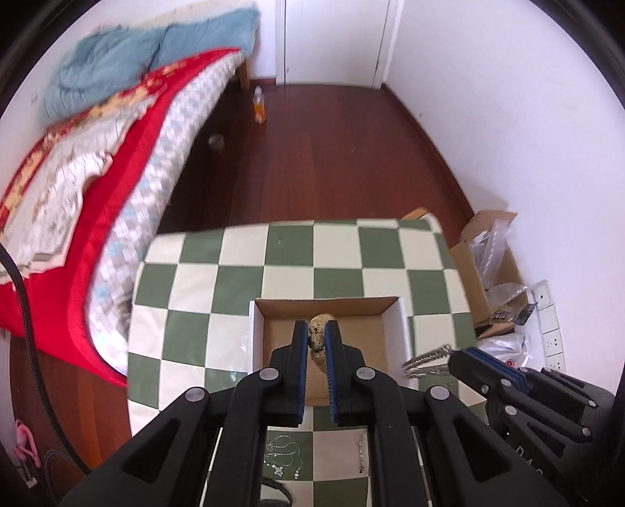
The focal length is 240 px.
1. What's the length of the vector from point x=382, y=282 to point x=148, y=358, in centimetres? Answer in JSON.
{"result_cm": 37.3}
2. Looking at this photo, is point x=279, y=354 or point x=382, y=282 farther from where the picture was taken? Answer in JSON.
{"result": "point x=382, y=282"}
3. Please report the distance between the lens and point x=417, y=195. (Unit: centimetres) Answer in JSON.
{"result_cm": 104.1}
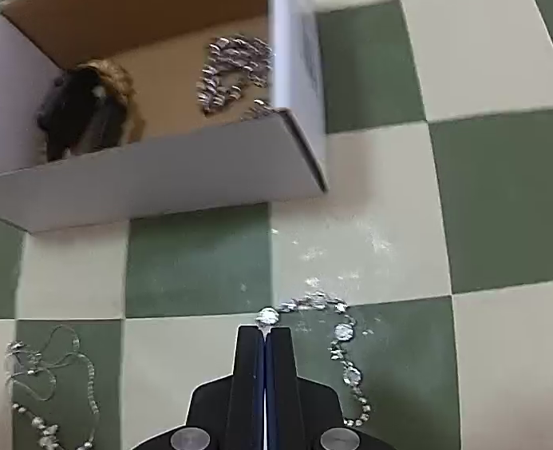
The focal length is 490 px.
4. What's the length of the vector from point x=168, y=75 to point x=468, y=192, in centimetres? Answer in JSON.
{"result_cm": 16.8}
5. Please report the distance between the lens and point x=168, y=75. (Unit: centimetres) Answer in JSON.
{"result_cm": 25.8}
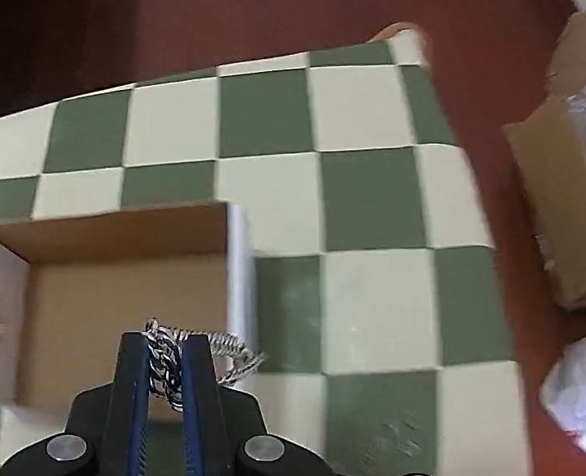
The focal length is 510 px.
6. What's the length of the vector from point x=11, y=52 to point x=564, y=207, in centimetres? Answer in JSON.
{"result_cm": 118.4}
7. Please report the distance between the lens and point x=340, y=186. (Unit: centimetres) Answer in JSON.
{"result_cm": 34.9}
